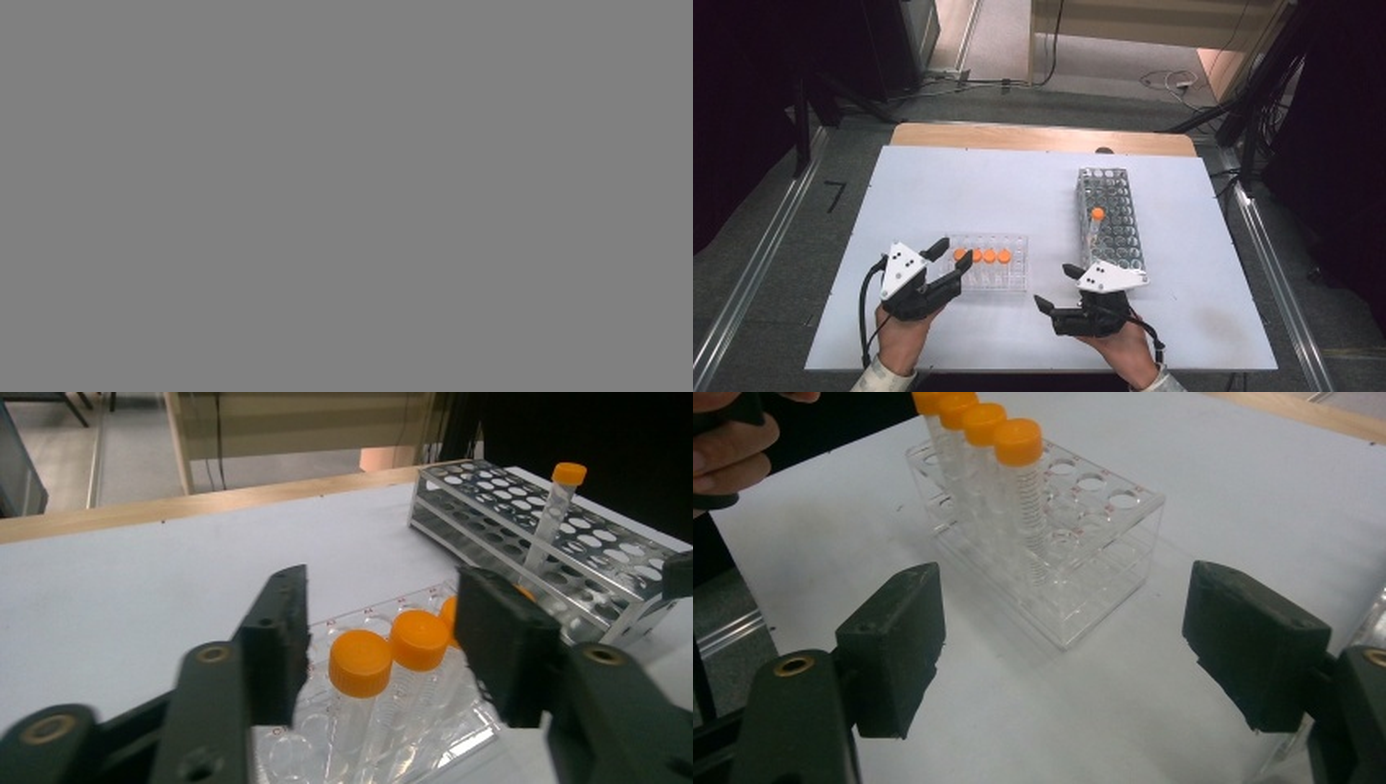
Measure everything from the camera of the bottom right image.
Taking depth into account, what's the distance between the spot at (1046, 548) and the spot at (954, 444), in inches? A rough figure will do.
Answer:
3 inches
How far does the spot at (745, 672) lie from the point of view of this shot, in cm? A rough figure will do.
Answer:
96 centimetres
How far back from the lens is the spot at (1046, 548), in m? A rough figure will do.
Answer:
0.18 metres
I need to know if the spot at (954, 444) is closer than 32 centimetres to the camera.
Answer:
yep
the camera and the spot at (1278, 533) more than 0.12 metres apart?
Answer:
yep
